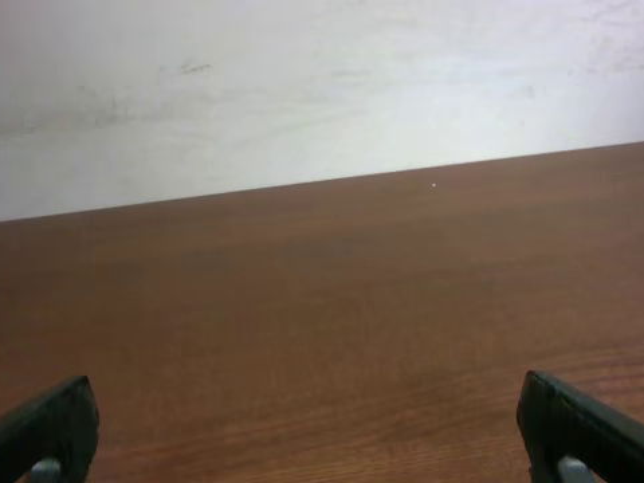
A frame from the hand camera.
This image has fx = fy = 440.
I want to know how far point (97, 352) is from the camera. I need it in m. ~0.351 metres
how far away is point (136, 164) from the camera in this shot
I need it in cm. ~57.8 centimetres
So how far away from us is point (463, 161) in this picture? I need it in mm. ~653 millimetres
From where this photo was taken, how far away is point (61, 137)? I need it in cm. ~54.6 centimetres
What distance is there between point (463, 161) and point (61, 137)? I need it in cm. ~55.5 centimetres
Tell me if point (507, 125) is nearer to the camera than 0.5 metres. no
